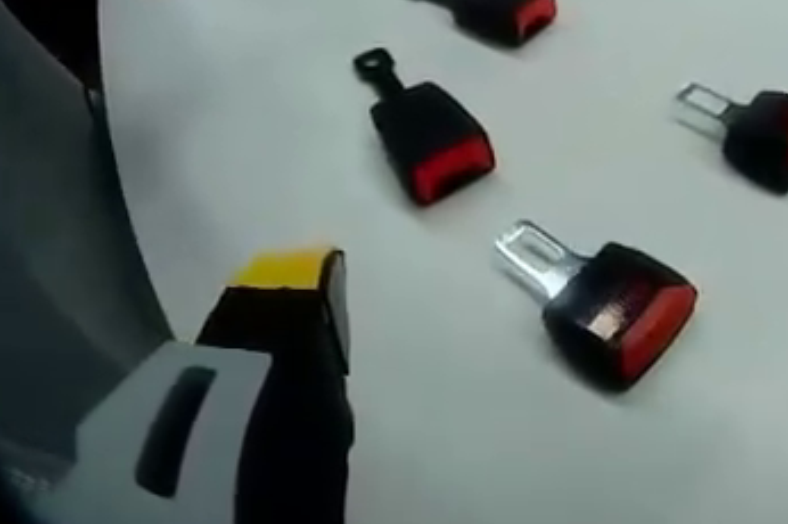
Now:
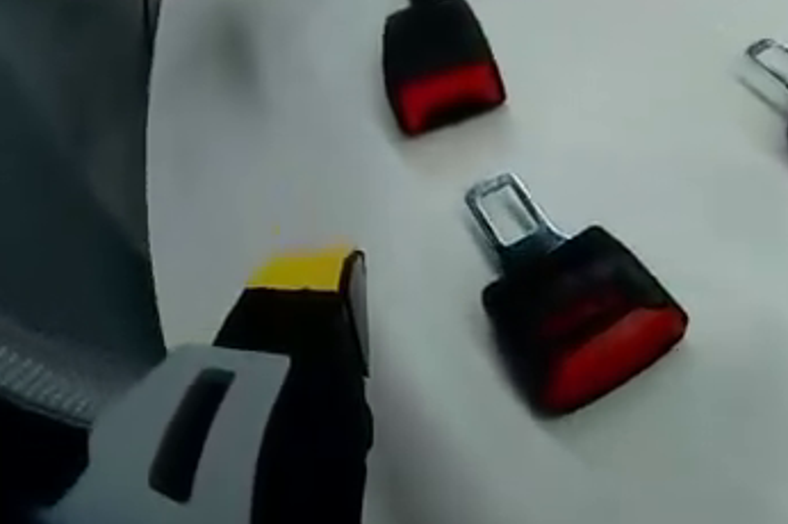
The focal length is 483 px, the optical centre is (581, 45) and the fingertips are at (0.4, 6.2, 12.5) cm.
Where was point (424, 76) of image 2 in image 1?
[429, 155]
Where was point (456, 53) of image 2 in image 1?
[451, 133]
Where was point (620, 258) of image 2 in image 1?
[642, 261]
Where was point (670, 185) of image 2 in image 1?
[646, 206]
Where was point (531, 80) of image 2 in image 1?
[510, 146]
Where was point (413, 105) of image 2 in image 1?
[424, 181]
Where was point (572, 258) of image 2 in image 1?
[603, 270]
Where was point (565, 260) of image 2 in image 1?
[601, 271]
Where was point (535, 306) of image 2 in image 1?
[589, 308]
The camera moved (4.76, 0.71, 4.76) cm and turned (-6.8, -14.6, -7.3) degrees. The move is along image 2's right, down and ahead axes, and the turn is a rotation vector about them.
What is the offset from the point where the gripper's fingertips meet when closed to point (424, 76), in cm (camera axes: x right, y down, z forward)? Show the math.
In image 1: (429, 155)
Lens distortion: small
Corrected for the turn = (429, 155) rotated by (6.8, 14.6, 7.3) degrees = (550, 81)
Disparity in x = 550 - 424 = 126 px
Pixels from centre = 550 - 581 = -31 px
Depth = (focal length * move right - pixels from centre * move ahead) / disparity = (483 * 4.76 - (-31) * 4.76) / 126 = (2299.08 - (-147.56)) / 126 = 2446.64 / 126 = 19.4 cm
Right of the camera: about -6.6 cm
Down from the camera: about 1.3 cm
Offset = (right, down, depth) - fingertips = (-6.6, 1.3, 19.4) - (0.4, 6.2, 12.5) = (-7.0, -4.9, 6.9) cm
Between the fingers? no
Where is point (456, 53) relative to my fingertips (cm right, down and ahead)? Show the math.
In image 1: (451, 133)
Lens distortion: small
Corrected for the turn = (451, 133) rotated by (6.8, 14.6, 7.3) degrees = (572, 64)
Disparity in x = 572 - 456 = 116 px
Pixels from centre = 572 - 581 = -9 px
Depth = (focal length * move right - pixels from centre * move ahead) / disparity = (483 * 4.76 - (-9) * 4.76) / 116 = (2299.08 - (-42.84)) / 116 = 2341.92 / 116 = 20.2 cm
Right of the camera = (x - centre x) * depth / focal length = (456 - 581) * 20.2 / 483 = -5.2 cm
Down from the camera = (y - centre y) * depth / focal length = (53 - 45) * 20.2 / 483 = 0.3 cm
Offset = (right, down, depth) - fingertips = (-5.2, 0.3, 20.2) - (0.4, 6.2, 12.5) = (-5.6, -5.9, 7.7) cm
Between the fingers? no
